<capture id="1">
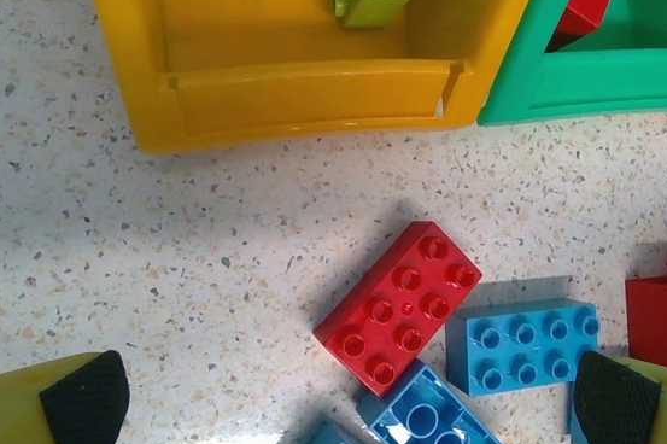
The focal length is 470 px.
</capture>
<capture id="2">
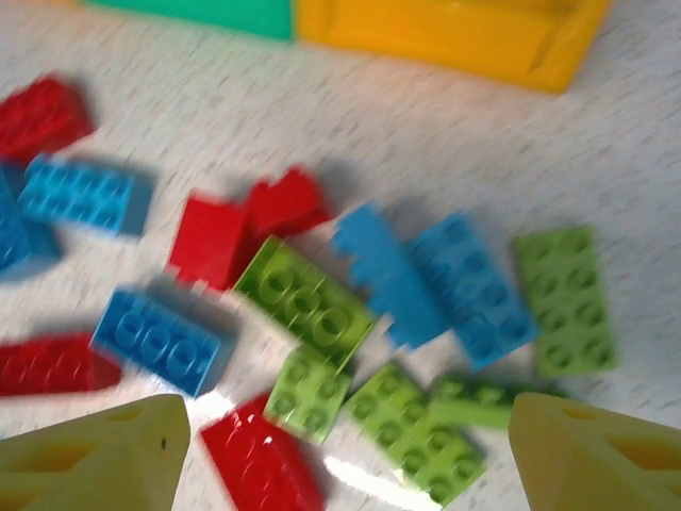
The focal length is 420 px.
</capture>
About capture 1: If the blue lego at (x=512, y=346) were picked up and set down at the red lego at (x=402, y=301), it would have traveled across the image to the left.
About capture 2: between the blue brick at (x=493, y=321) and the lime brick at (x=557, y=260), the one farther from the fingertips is the lime brick.
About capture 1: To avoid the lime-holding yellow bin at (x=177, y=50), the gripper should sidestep right.
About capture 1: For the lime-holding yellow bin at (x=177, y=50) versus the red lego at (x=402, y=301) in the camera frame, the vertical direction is up.
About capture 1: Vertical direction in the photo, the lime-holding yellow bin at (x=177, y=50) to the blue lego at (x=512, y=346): down.
